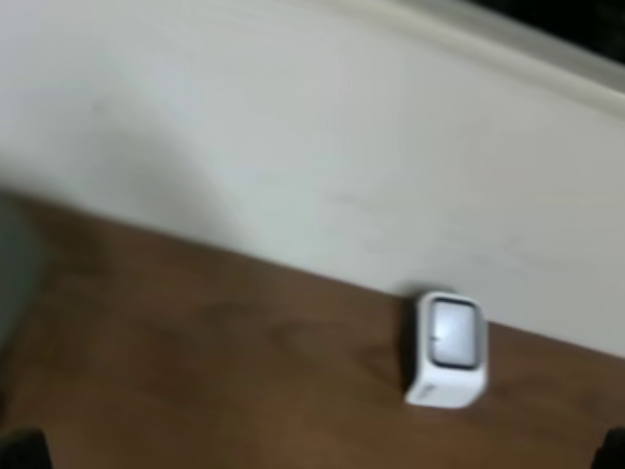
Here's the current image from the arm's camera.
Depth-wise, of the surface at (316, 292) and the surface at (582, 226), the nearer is the surface at (582, 226).
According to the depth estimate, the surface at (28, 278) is 32.9 cm from the camera.
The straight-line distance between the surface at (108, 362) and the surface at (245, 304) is 17.3 cm.
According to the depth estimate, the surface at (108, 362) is 59.8 cm from the camera.
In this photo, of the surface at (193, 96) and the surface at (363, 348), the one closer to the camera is the surface at (193, 96).
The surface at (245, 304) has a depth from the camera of 69.2 cm.
